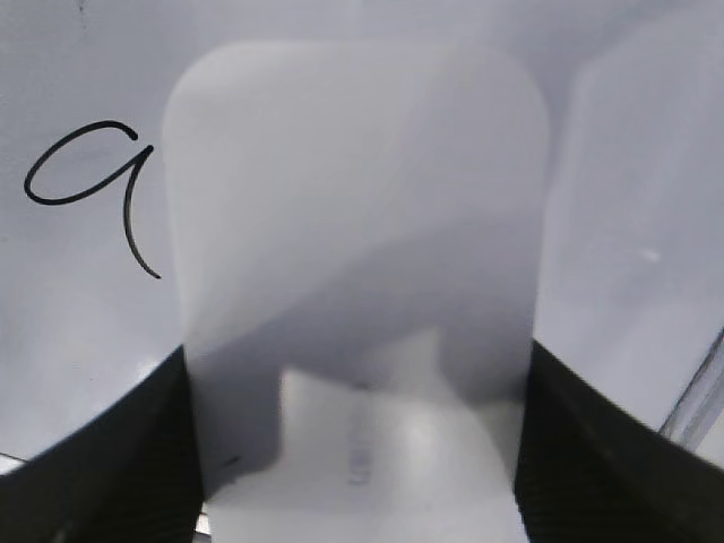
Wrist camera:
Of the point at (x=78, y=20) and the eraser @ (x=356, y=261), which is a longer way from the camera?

The point at (x=78, y=20).

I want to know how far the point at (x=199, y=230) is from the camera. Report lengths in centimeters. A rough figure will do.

9 centimeters.

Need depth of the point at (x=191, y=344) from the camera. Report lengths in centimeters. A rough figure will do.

9 centimeters.

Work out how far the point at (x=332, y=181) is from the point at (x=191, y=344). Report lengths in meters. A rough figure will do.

0.04 meters.

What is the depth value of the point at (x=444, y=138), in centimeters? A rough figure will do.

9 centimeters.

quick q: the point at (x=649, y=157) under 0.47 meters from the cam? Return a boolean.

True

